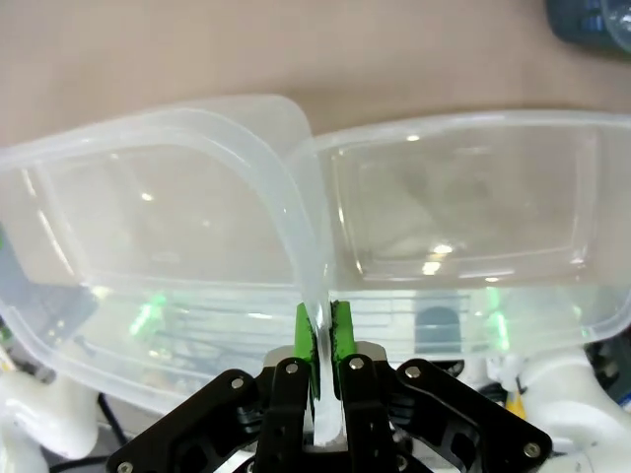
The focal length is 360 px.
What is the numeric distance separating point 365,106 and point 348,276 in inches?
7.45

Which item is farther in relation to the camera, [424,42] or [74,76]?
[74,76]

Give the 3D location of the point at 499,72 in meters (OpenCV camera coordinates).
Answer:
(0.168, -0.157, 0.271)

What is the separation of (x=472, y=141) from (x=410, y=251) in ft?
0.44

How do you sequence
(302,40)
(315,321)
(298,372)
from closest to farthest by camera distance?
(298,372), (315,321), (302,40)

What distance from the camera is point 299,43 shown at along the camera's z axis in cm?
30.1

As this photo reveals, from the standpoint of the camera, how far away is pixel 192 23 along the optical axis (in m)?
0.31

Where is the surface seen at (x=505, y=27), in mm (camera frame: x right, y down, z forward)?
(171, -197, 249)

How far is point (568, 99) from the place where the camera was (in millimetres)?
262

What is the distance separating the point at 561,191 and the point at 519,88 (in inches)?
4.55

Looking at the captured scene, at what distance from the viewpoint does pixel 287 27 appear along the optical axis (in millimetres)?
295

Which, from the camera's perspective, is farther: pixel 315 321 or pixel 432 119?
pixel 432 119

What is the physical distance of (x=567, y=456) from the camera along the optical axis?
0.945 ft

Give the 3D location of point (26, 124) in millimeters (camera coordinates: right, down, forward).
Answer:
(-464, -192, 414)

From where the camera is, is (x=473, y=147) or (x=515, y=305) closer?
(x=473, y=147)

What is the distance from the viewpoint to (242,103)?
1.111ft

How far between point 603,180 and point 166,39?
0.49 metres

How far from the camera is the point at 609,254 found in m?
0.32

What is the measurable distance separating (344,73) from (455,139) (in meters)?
0.12

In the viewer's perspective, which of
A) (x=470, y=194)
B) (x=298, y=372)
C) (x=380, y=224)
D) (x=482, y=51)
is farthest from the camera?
(x=380, y=224)

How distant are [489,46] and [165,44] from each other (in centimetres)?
32.9

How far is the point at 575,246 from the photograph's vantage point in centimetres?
32.6

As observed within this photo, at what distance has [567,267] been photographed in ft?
1.11
